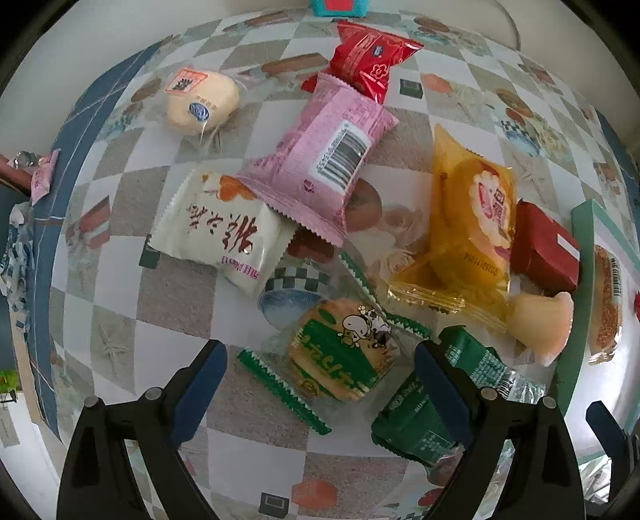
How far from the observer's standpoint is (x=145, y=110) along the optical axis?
0.174m

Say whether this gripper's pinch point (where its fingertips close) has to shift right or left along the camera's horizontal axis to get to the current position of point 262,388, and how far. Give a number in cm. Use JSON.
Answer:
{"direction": "left", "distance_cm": 3.2}

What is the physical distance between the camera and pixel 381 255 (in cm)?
13.6

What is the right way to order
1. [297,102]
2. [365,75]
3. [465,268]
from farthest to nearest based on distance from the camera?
[297,102]
[365,75]
[465,268]

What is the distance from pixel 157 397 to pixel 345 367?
81 mm

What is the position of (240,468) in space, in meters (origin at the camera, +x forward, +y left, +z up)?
(0.120, 0.053, -0.130)

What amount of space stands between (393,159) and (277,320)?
4.89 inches

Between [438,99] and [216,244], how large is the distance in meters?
0.205

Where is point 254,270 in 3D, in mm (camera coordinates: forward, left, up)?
(123, 33, 2)

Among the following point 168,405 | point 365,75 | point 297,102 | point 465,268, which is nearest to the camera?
point 168,405

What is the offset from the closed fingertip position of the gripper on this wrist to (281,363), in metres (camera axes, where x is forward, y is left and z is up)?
(0.000, 0.021, -0.015)

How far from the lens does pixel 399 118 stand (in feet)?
0.488

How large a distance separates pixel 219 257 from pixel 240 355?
0.053 meters

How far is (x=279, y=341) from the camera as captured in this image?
5.22 inches

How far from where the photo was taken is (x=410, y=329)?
0.393 ft

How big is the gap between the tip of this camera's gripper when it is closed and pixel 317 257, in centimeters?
4.5

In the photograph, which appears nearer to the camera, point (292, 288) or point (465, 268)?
point (465, 268)

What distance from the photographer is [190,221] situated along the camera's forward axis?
0.127 m

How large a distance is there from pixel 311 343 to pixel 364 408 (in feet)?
0.179

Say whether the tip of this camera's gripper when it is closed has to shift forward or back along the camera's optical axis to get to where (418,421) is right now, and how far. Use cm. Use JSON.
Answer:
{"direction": "back", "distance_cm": 3.6}

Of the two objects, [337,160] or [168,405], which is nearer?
[168,405]

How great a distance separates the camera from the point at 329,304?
0.373 feet

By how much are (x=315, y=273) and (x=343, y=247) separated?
21 mm

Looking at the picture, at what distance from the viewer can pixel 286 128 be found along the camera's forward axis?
0.500 ft

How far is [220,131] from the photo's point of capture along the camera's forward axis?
0.157 meters

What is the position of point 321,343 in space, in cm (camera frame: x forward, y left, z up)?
(11.0, -0.1, -3.1)

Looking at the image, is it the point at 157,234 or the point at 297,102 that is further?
the point at 297,102
